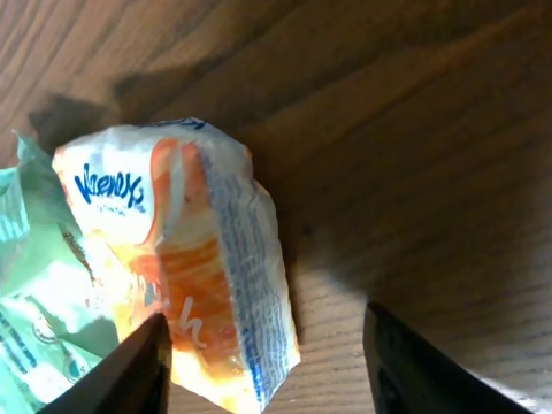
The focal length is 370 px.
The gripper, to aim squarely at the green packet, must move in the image up.
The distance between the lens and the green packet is 9 centimetres.
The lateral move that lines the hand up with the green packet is 6 centimetres to the left.
